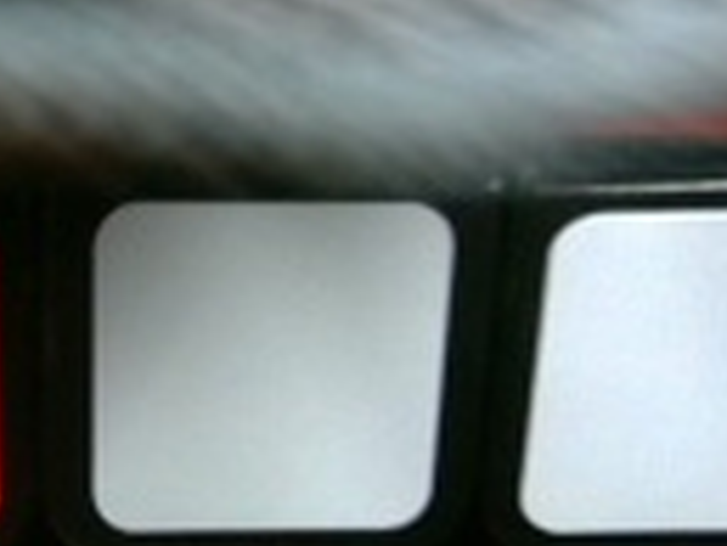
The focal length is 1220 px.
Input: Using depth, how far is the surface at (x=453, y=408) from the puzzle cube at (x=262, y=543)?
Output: 1.4 cm.
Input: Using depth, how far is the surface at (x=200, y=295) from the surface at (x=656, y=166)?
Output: 2.6 cm.
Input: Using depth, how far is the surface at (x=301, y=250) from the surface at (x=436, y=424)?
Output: 1.3 cm.
